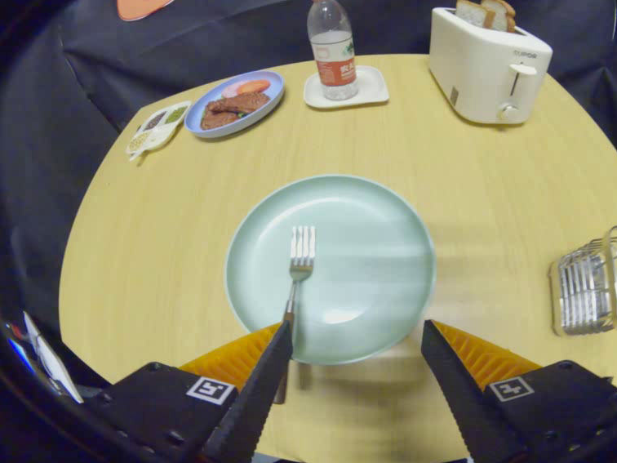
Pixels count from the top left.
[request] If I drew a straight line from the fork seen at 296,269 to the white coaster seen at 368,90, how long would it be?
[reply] 36.0 cm.
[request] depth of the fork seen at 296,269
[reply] 27.3 cm.
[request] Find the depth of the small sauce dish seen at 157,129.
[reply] 47.3 cm.
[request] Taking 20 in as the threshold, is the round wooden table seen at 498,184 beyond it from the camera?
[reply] No.
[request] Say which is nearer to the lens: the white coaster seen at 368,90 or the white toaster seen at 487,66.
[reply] The white toaster.
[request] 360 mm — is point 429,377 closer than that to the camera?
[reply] Yes.
